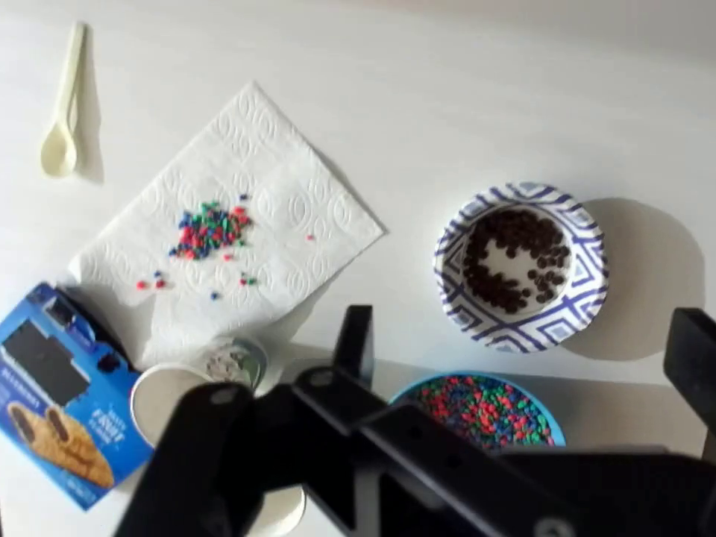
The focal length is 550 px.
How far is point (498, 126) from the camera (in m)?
0.472
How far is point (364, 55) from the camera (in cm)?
47.3
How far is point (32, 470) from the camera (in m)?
0.642
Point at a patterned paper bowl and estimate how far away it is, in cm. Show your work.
Pixel: (528, 330)
Edges: (509, 183), (532, 352)
Apparent size = √((532 − 509)² + (352 − 183)²) = 171 px
True size ≈ 14.7 cm
Distance from the camera = focal length × true size ÷ apparent size = 550 × 14.7 ÷ 171 = 47.3 cm
